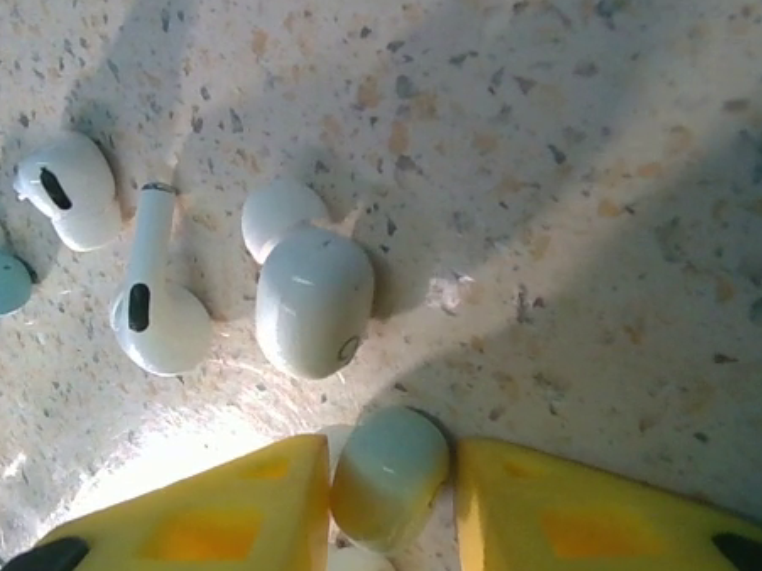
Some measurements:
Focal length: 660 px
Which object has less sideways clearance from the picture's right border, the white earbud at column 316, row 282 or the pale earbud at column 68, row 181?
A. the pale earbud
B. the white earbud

B

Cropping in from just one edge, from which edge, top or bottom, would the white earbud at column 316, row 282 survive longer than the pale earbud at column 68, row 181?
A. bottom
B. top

B

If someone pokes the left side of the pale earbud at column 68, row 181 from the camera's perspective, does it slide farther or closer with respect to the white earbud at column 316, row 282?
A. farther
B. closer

B

